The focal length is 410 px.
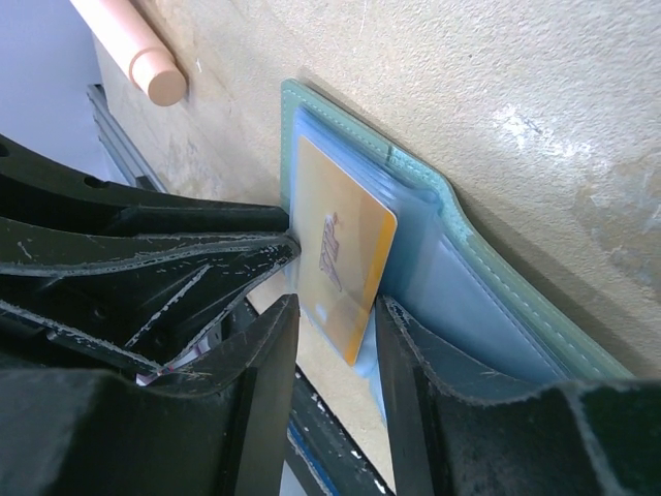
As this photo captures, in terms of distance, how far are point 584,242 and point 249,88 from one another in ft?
0.529

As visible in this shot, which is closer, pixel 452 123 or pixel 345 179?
pixel 452 123

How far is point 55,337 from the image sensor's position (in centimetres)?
14.1

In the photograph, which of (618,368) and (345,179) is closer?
(618,368)

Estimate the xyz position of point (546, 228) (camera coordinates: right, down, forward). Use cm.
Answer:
(5.1, -0.6, 9.9)

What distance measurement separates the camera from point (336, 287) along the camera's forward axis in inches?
6.47

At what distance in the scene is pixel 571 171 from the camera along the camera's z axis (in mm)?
90

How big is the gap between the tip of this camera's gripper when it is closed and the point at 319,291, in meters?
0.029

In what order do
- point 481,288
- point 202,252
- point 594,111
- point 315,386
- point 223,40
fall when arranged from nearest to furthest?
point 594,111, point 481,288, point 202,252, point 223,40, point 315,386

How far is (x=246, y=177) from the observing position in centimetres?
22.8

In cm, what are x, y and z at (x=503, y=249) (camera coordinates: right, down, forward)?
(4.5, -0.1, 11.1)

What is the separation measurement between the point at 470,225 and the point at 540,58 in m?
0.043

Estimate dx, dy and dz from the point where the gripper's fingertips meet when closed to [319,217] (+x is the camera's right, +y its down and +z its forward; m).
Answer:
(-0.006, -0.032, 0.007)

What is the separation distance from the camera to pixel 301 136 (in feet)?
0.489

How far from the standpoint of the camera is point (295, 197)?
167mm

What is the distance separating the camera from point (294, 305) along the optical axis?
14.2 centimetres

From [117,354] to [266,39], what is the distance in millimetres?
142

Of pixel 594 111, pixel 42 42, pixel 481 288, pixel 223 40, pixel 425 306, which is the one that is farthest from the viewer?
pixel 42 42

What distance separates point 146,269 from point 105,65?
370 mm

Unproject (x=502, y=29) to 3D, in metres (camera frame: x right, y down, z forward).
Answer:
(0.038, -0.052, 0.092)

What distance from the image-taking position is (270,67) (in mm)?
174

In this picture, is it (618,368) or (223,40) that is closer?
(618,368)

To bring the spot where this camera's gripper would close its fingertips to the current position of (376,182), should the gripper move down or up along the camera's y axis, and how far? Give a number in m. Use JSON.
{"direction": "up", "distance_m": 0.040}

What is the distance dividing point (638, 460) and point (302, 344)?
0.219 metres

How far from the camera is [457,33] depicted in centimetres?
10.1

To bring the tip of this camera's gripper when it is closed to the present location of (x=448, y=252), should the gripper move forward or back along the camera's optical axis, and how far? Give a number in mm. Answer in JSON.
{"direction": "back", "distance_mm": 34}

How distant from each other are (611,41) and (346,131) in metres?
0.078
